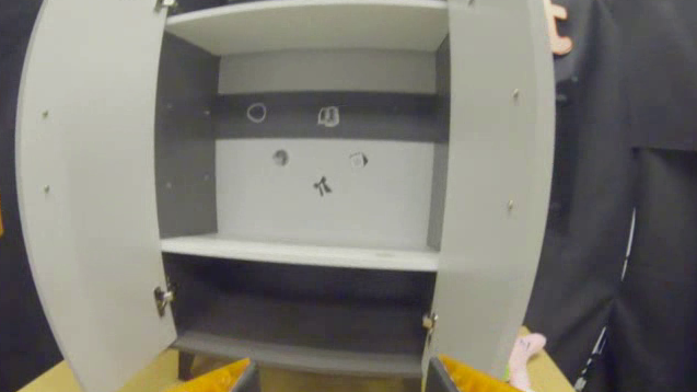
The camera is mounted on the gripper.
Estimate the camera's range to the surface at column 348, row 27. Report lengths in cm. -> About 56.2cm from the camera.
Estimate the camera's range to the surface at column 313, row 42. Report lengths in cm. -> About 64.8cm from the camera.
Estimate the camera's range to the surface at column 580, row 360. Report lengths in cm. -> About 99.6cm from the camera.
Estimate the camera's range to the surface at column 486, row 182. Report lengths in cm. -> About 31.1cm from the camera.
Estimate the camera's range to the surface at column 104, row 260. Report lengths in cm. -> About 39.1cm from the camera.
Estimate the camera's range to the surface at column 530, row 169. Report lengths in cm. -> About 21.8cm from the camera.
